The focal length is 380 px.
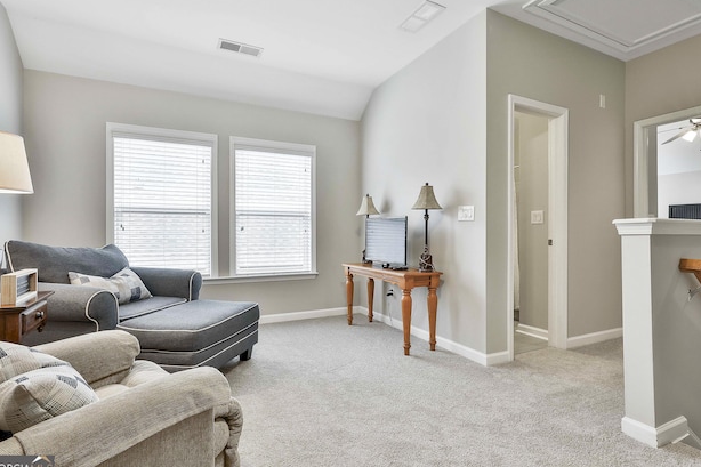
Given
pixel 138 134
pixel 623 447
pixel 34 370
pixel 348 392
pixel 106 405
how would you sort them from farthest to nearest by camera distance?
pixel 138 134
pixel 348 392
pixel 623 447
pixel 34 370
pixel 106 405

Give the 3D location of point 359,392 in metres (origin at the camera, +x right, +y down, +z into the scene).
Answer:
(0.05, 1.02, 2.40)

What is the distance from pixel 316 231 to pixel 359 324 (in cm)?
120

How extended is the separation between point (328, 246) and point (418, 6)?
2.65 meters

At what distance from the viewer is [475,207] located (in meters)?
3.03

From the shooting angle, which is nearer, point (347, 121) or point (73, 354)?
point (73, 354)

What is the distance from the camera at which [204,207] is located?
3923 mm

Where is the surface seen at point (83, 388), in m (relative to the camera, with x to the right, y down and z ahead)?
(-0.67, 0.39, 0.94)

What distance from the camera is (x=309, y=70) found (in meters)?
4.00

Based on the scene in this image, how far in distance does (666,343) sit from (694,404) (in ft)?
1.60

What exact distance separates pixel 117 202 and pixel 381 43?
2900mm

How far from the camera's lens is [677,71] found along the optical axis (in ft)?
11.1

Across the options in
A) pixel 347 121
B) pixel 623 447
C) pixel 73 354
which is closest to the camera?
pixel 73 354

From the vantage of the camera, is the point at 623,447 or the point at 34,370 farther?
the point at 623,447

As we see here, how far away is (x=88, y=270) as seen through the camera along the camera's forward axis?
274 cm

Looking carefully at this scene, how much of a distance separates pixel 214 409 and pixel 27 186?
5.30 feet

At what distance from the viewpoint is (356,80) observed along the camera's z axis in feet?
14.1

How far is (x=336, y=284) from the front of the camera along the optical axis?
4.61m

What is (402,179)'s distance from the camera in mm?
3946

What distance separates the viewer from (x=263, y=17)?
119 inches

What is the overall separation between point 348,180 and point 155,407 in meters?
3.97

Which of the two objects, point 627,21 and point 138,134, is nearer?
point 627,21

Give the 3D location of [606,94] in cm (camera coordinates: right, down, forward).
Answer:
(246, -134, 365)
